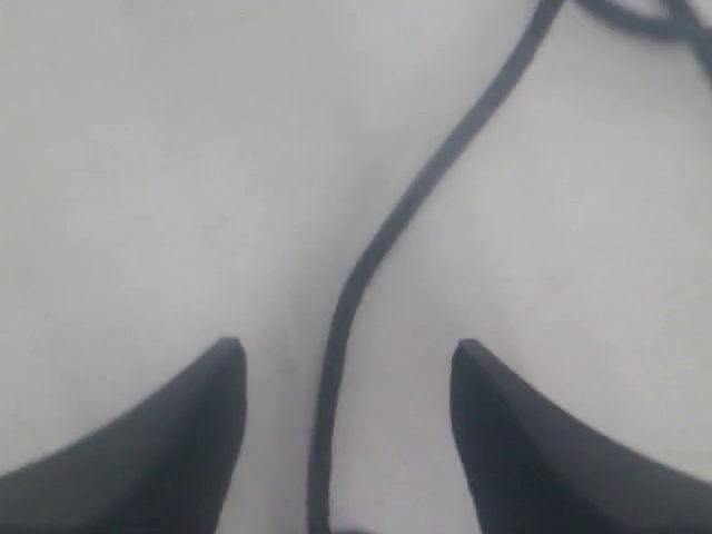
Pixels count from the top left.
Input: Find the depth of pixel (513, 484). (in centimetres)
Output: 8.2 cm
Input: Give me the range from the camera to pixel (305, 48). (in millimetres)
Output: 178 mm
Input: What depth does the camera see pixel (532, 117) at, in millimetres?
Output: 183 mm
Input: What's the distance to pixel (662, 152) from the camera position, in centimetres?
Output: 18.7 cm
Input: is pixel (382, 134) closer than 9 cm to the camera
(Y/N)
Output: N
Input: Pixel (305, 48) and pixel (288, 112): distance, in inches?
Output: 0.9 in
